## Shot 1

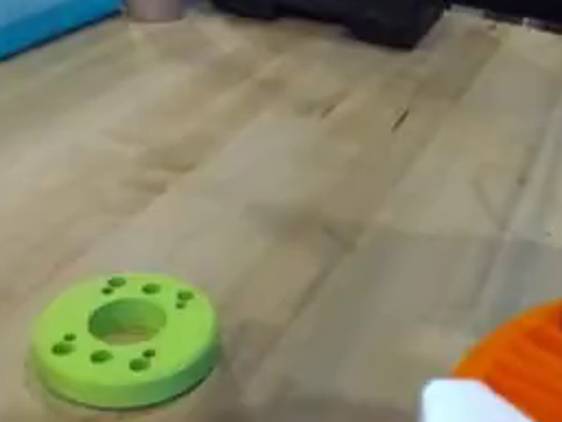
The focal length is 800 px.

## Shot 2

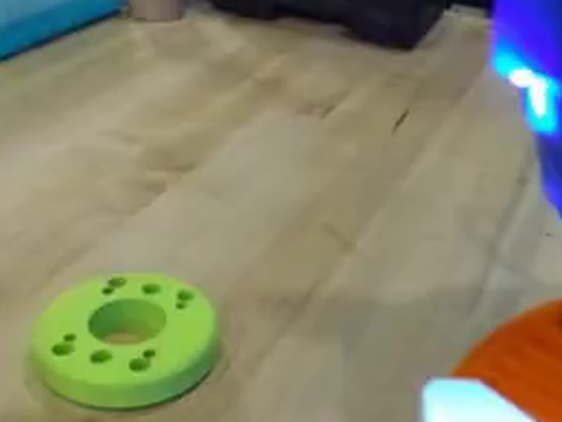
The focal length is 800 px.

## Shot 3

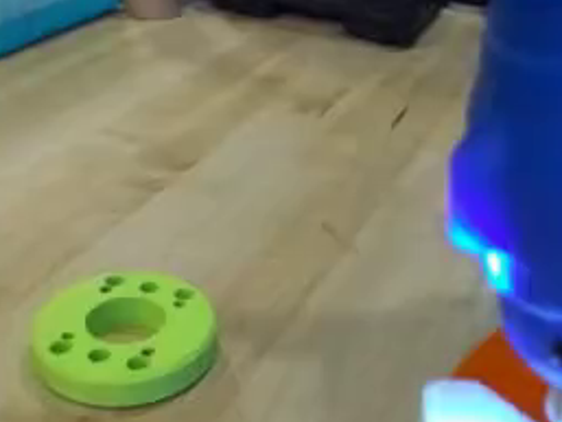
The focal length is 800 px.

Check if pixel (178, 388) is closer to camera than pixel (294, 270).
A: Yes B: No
A
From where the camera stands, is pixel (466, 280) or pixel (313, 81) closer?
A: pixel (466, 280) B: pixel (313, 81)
A
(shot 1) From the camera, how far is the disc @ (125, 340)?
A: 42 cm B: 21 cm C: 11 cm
A
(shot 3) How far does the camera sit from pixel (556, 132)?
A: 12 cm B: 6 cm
A
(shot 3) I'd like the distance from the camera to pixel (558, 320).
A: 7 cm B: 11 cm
B
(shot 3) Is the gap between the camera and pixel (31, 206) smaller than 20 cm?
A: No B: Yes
A
